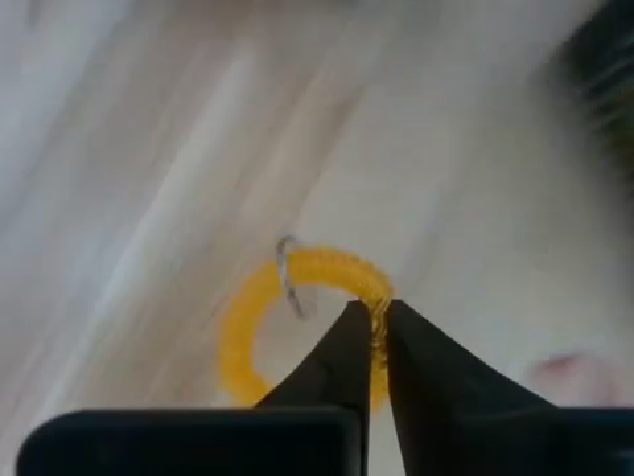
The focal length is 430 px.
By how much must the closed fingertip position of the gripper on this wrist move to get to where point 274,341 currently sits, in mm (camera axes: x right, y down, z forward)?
(-30, 13, 30)

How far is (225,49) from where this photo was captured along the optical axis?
0.142 metres

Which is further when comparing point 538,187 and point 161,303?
point 538,187

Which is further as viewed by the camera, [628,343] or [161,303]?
[628,343]

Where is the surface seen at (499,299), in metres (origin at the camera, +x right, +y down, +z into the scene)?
(0.068, 0.023, 0.155)

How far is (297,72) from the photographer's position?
146mm

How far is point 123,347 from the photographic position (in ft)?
0.427

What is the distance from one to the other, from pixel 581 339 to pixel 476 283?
0.051m

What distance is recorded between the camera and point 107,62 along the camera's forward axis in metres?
0.134

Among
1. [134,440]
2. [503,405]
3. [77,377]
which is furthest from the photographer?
[77,377]

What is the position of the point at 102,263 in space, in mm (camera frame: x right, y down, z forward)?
(-64, 8, 130)

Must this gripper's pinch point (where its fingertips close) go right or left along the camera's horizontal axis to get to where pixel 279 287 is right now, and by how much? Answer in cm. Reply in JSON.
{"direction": "left", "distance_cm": 2.8}

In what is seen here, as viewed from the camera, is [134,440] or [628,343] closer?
[134,440]

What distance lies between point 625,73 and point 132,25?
0.537 ft

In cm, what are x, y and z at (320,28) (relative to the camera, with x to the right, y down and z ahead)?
(0.1, -7.2, 14.8)

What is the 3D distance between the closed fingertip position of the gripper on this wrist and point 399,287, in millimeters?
41

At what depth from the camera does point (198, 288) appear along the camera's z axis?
0.444ft

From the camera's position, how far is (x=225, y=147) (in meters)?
0.140

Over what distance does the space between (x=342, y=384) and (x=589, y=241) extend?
147 millimetres

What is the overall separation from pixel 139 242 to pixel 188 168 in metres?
0.027

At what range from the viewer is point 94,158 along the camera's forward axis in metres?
0.132

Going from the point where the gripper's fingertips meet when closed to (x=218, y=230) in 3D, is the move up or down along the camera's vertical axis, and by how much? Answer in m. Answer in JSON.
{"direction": "up", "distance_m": 0.022}

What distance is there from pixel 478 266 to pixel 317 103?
82 mm

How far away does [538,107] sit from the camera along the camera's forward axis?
0.163m

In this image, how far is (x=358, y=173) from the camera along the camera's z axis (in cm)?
14.8

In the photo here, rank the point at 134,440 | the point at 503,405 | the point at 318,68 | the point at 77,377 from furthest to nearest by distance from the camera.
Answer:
the point at 318,68, the point at 77,377, the point at 503,405, the point at 134,440

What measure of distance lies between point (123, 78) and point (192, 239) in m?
0.054
